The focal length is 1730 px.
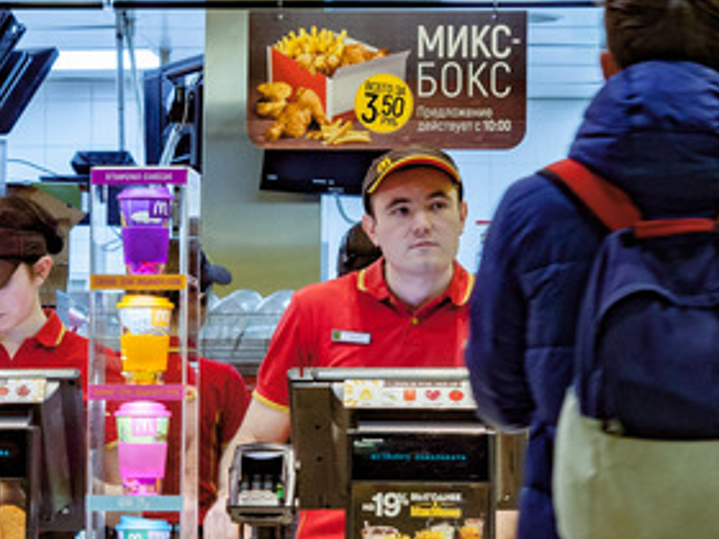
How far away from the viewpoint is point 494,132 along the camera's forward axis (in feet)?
16.2

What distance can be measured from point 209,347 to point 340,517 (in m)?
2.84

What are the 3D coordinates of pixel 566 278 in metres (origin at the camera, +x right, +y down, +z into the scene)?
(0.24, 0.01, 2.03)

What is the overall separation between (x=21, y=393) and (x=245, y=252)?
403cm

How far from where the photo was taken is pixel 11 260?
4.72 meters

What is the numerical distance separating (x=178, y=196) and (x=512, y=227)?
52.1 inches

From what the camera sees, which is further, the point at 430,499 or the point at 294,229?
the point at 294,229

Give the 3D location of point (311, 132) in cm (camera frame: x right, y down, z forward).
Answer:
(-14, -39, 492)

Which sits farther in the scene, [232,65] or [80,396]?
[232,65]

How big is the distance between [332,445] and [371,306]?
150 cm

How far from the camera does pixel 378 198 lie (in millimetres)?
4451

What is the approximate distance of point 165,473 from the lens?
328 centimetres

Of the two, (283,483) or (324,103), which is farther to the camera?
(324,103)

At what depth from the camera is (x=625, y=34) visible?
211cm

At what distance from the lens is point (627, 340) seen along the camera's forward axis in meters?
1.92

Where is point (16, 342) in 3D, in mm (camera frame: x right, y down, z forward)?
(-975, 208, 4886)

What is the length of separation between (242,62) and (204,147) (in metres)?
0.39

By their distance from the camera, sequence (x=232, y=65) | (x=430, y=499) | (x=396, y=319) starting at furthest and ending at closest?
(x=232, y=65), (x=396, y=319), (x=430, y=499)

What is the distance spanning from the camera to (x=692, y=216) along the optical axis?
79.7 inches

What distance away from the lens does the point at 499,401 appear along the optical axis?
7.01 ft

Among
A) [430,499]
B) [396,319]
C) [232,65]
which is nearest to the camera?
[430,499]

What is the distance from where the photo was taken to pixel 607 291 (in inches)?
77.2

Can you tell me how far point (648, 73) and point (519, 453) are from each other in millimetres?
1197
